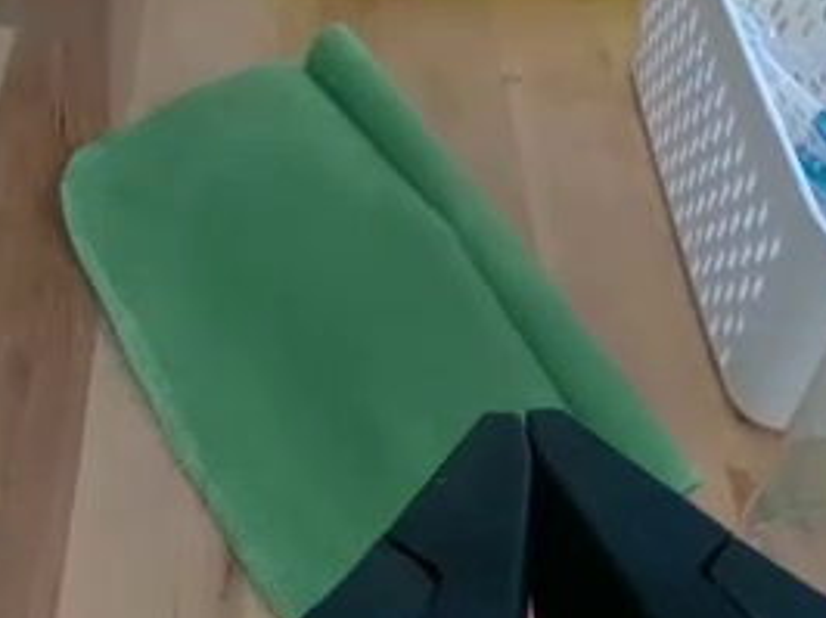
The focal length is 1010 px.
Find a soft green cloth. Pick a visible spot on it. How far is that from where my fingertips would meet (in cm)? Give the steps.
Where the fingertips would meet: at (539, 442), depth ~ 10.9 cm
Soft green cloth: at (336, 305), depth ~ 29.2 cm
Ahead = object depth - fingertip depth = 29.2 - 10.9 = 18.3 cm
Right of the fingertips ~ -4.1 cm
Down from the fingertips ~ -0.8 cm
Distance = sqrt(ahead**2 + right**2 + down**2) = sqrt(18.3**2 + (-4.1)**2 + (-0.8)**2) = 18.8 cm
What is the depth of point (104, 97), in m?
0.343
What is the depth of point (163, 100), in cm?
34.6
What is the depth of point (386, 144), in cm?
32.7
